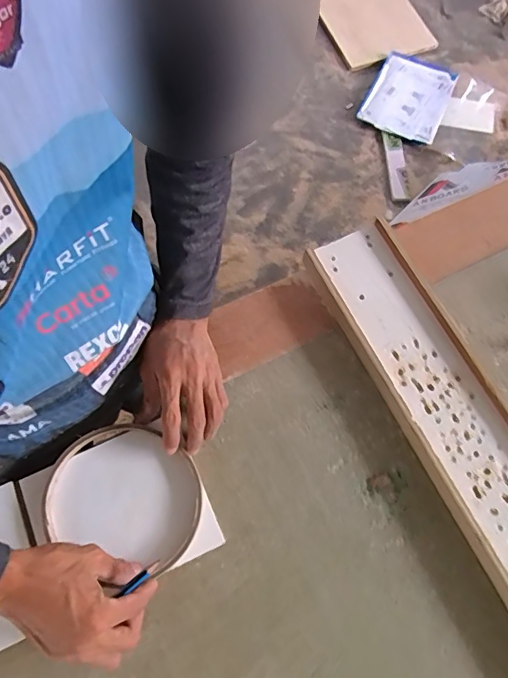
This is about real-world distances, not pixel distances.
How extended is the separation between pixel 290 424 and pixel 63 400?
0.803ft

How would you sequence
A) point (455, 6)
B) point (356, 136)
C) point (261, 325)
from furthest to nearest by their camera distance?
point (455, 6)
point (356, 136)
point (261, 325)

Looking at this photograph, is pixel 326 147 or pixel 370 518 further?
pixel 326 147

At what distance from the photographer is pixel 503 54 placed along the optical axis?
1.741 meters

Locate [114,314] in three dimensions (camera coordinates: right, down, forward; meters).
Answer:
(-0.127, -0.023, 0.428)

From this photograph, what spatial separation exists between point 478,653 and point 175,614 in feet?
0.989

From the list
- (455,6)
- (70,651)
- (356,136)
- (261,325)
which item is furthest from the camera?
(455,6)

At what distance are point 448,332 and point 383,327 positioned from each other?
0.249ft

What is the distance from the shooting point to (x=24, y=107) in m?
0.258

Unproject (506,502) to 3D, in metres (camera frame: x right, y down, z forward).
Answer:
(0.265, 0.171, 0.496)

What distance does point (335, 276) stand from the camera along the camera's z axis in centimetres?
58.8

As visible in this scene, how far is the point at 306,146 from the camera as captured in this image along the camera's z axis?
1.622 m

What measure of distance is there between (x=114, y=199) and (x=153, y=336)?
17.1 cm

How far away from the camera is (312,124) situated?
1.629 metres

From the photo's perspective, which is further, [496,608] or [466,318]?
[466,318]

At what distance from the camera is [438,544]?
19.54 inches

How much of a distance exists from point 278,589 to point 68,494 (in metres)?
0.242

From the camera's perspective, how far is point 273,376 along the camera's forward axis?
1.827 ft

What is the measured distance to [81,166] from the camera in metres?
0.329

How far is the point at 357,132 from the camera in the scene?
1.621 m

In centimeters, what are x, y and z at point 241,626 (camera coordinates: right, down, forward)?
(-1.3, 28.7, 47.1)

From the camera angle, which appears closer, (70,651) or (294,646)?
(70,651)

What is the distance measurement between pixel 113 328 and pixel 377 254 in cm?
34.2
